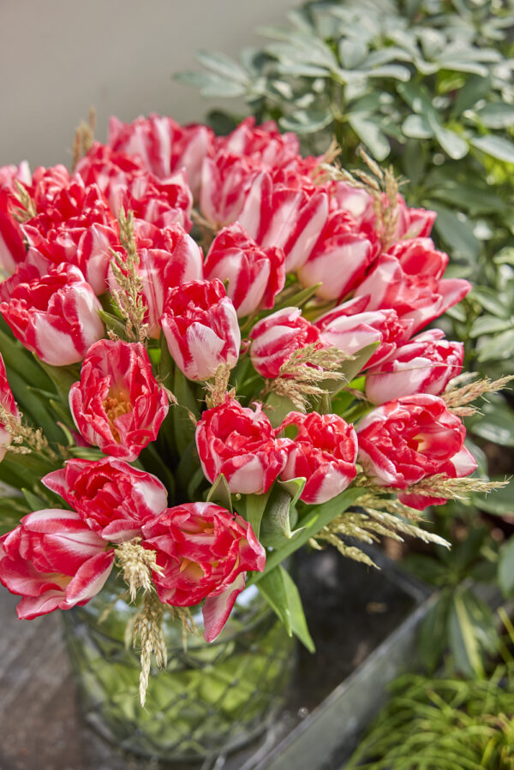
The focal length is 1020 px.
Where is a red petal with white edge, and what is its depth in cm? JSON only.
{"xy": [220, 608], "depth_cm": 59.2}
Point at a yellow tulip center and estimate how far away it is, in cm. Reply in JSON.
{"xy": [116, 411], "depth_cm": 59.4}
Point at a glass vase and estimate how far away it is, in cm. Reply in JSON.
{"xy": [188, 683], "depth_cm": 80.9}
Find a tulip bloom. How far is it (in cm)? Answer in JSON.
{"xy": [202, 559], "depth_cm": 57.0}
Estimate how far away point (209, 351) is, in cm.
58.3
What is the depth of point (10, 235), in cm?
65.8
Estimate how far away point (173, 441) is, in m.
0.70
